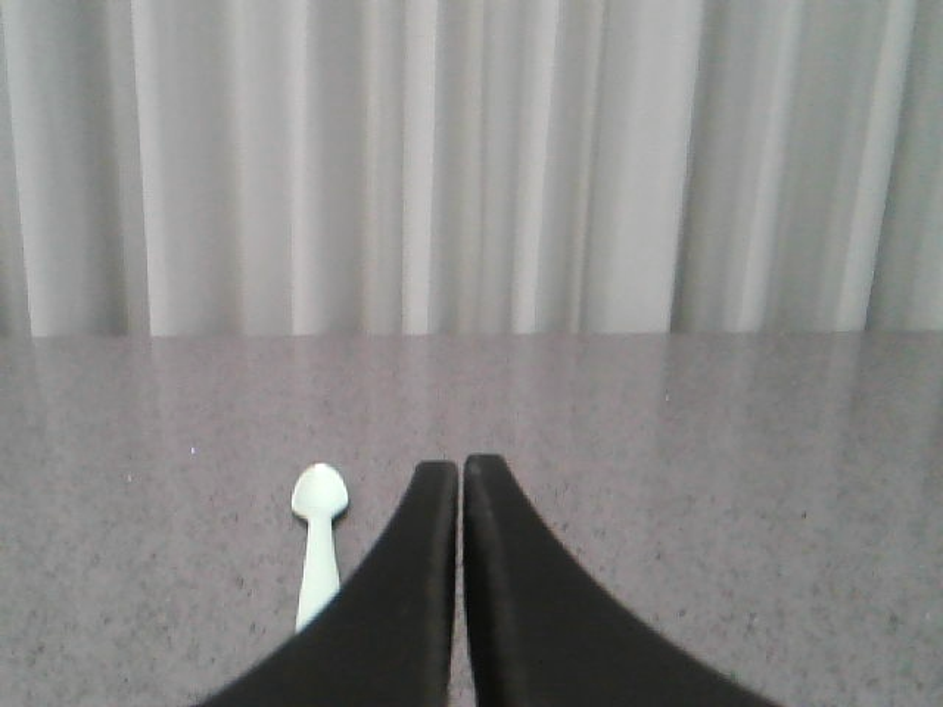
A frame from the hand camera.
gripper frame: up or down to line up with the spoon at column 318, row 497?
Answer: down
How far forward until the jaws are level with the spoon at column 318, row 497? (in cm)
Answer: 25.4
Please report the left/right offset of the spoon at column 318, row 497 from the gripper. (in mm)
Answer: left 74
